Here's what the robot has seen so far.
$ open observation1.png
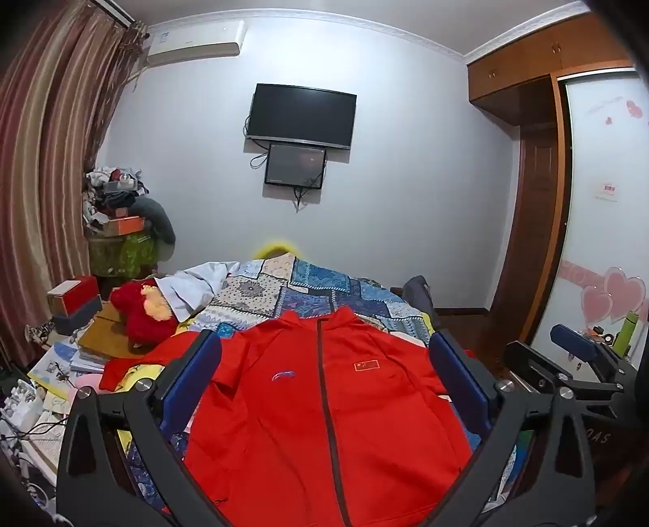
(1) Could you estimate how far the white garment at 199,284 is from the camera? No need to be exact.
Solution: 3 ft
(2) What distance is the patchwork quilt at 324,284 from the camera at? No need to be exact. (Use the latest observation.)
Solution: 4 ft
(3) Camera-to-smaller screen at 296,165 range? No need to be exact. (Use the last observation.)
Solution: 5 ft
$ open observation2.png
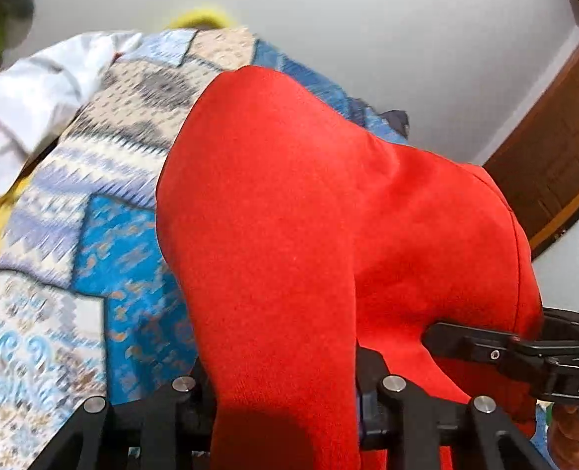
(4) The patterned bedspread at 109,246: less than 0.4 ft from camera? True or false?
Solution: false
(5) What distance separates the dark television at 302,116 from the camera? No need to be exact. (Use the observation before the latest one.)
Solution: 5 ft
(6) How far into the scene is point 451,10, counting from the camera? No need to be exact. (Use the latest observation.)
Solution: 4 ft
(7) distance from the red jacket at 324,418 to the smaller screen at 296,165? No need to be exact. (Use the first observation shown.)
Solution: 5 ft
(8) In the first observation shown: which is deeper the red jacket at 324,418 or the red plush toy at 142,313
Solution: the red plush toy
